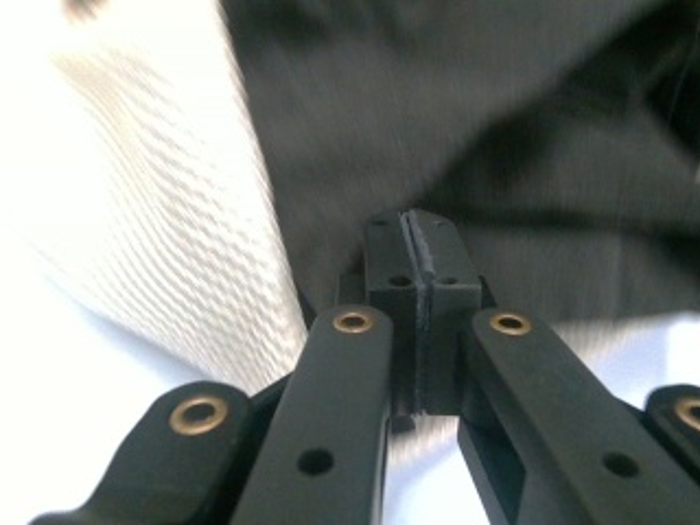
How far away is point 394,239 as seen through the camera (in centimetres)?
10.5

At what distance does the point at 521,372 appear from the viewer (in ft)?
0.211

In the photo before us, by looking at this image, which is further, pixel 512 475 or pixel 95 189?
pixel 95 189

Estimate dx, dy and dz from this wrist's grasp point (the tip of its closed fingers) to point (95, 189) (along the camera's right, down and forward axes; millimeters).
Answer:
(-84, -17, 35)

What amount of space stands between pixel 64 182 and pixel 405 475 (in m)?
0.140

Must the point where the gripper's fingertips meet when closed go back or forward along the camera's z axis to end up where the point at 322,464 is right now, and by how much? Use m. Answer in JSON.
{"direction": "back", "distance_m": 0.054}

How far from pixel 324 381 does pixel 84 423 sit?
0.390ft

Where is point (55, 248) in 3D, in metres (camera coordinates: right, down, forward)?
(-0.091, -0.004, 0.151)

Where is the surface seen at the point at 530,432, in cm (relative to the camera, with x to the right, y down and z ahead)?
(2.2, 2.1, 5.6)

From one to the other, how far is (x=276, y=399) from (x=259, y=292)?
1.53 inches

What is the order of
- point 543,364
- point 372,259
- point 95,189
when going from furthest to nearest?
point 95,189 > point 372,259 > point 543,364

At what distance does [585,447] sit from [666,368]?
16.6 centimetres

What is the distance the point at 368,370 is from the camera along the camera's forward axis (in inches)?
2.60

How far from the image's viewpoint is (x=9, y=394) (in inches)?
5.94

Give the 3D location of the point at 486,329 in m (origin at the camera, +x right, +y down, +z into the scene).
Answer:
(0.022, 0.011, 0.075)

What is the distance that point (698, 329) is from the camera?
194 millimetres

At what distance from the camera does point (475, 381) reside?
75mm

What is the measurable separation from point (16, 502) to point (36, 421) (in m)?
0.022

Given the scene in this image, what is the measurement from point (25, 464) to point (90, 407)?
0.070 feet

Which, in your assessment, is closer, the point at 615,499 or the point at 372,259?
the point at 615,499

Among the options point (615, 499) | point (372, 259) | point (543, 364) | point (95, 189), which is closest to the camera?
point (615, 499)

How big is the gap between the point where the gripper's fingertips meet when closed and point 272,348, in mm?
38

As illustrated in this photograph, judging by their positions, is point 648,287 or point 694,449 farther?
point 648,287

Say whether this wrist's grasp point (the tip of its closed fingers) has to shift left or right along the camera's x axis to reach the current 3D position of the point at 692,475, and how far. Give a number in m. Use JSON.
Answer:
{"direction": "right", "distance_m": 0.029}

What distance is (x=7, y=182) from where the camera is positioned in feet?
0.509

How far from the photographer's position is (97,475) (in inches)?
5.52

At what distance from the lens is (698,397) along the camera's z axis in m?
0.060
